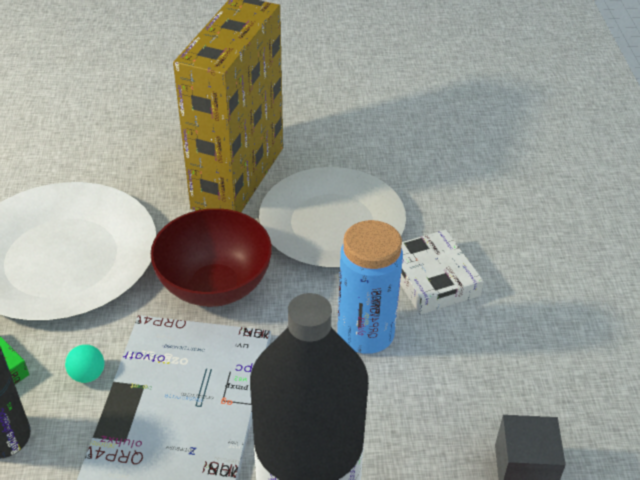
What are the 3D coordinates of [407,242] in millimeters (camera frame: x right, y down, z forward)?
(103, 3, 1070)

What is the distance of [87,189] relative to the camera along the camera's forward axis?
1.14m

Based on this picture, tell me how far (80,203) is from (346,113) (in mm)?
396

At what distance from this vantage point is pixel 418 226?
1.13 metres

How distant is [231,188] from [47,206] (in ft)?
0.78

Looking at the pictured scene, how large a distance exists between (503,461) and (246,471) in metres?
0.25

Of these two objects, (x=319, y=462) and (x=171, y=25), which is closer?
(x=319, y=462)

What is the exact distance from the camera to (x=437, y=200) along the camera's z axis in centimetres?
116.3

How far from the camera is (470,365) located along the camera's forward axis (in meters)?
0.97

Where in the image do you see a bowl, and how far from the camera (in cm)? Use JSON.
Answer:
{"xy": [211, 256], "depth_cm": 107.8}

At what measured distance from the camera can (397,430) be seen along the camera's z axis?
3.003ft

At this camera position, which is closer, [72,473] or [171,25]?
[72,473]

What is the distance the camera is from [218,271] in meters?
1.06

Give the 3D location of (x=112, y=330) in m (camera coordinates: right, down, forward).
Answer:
(-0.229, 0.100, 1.004)

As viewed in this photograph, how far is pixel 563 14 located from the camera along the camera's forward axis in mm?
1494

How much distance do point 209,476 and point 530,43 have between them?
0.89 metres

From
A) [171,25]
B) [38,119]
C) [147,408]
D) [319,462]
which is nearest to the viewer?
[319,462]

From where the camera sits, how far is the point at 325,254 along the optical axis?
1.08 m

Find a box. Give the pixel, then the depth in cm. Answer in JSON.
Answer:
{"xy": [231, 104], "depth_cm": 101.8}
